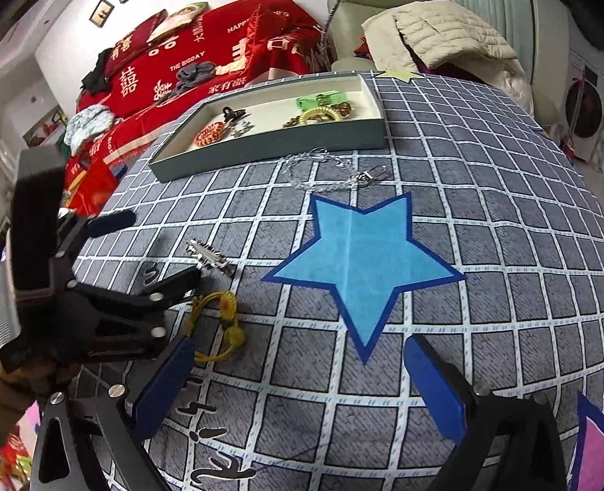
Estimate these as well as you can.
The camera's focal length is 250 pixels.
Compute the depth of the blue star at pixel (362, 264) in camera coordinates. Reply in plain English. I'd say 16.4 cm.
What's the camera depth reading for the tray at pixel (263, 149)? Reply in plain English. Its depth is about 25.5 cm.
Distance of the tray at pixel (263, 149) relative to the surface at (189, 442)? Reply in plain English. Estimated: 27.0 cm.
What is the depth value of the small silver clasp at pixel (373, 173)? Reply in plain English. It's about 21.8 cm away.
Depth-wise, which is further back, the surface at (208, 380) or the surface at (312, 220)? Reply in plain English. The surface at (312, 220).
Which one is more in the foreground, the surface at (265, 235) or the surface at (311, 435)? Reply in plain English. Pretty sure it's the surface at (311, 435).
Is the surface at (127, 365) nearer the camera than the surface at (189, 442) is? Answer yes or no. No.
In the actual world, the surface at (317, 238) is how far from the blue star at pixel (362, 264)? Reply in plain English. I'd say 4.0 cm.
